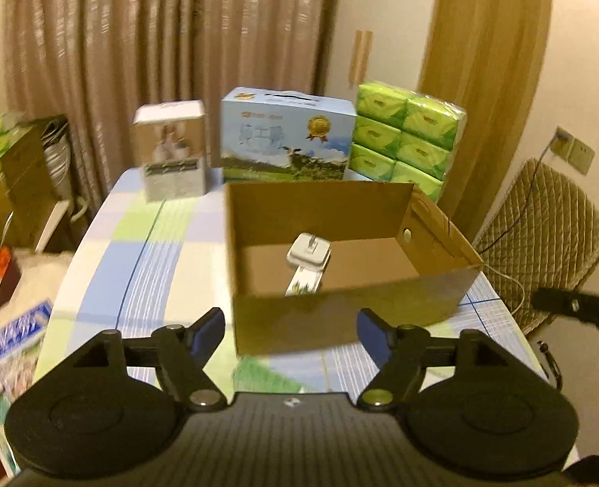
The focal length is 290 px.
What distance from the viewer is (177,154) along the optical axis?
1.718 feet

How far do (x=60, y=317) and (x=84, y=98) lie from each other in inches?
52.15

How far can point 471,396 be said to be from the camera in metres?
0.05

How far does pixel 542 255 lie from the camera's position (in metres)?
0.69

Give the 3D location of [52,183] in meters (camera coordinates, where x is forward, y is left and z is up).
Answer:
(0.993, 1.149, 0.280)

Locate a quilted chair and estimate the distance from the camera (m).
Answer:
[544, 235], 0.682 m

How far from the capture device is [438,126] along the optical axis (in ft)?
1.85

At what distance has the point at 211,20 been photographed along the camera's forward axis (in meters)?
1.02

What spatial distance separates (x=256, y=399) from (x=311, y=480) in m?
0.03

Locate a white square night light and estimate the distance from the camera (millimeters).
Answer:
(308, 249), 478 millimeters

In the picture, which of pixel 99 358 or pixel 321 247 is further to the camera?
pixel 321 247

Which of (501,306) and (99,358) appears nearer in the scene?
(99,358)

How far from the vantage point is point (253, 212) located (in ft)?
1.51

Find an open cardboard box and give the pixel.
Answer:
(350, 310)

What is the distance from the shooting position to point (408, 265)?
525mm

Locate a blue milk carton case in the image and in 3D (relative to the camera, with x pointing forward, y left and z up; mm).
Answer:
(286, 135), at (574, 26, 221)

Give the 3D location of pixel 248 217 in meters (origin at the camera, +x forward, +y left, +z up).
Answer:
(0.462, 0.082, 0.041)

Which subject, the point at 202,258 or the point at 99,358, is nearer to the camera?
the point at 99,358

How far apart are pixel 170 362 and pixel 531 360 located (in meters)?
0.57

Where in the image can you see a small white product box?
[173,151]

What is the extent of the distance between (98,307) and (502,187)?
48.98 inches

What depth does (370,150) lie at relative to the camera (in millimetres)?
718

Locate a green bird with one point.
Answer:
(304, 280)
